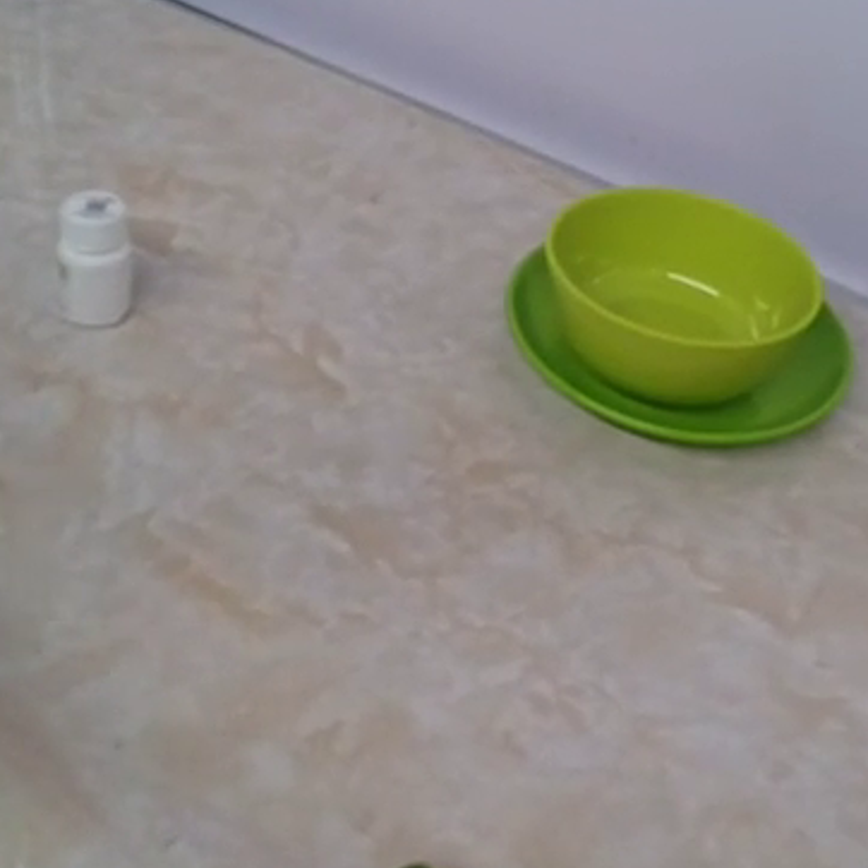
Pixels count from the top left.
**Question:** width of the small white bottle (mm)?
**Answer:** 30 millimetres

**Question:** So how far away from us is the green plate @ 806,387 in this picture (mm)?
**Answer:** 509 millimetres

